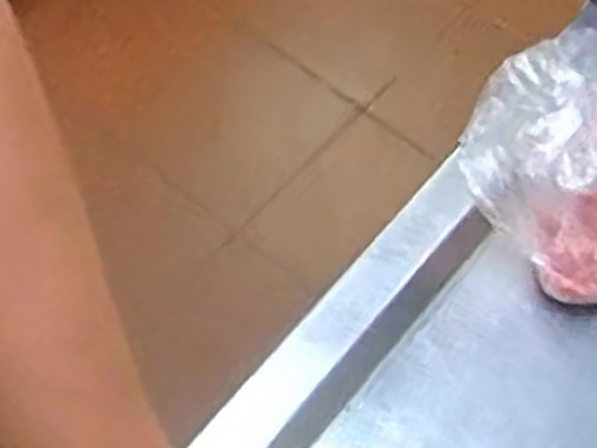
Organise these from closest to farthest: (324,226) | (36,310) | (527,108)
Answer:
(36,310)
(527,108)
(324,226)

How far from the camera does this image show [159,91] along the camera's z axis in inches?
60.18

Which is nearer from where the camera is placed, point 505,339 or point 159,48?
point 505,339

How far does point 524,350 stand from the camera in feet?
1.790

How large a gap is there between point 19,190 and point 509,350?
0.963ft

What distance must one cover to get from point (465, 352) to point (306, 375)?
87mm

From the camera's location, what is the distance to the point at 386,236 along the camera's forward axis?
555 mm

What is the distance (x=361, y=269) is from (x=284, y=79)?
1.037 meters

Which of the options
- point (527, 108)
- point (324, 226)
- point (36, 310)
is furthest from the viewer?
point (324, 226)

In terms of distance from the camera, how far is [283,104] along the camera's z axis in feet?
5.067

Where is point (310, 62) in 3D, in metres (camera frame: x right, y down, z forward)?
(0.019, -0.251, 1.565)

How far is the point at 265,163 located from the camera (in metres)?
1.519

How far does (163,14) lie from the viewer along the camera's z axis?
1.557m

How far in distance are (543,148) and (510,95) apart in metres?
0.044

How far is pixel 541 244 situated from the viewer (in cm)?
53.7

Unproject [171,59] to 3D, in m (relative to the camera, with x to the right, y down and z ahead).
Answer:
(-0.195, -0.252, 1.550)

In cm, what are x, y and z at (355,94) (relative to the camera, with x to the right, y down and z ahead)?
(8.7, -19.9, 154.1)

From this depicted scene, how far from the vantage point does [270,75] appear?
155.8 centimetres

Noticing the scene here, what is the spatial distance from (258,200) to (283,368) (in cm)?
97.2

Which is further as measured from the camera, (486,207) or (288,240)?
(288,240)

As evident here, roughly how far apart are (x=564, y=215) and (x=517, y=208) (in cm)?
2.5

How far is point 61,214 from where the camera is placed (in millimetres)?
373

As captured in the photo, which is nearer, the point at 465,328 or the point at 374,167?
the point at 465,328
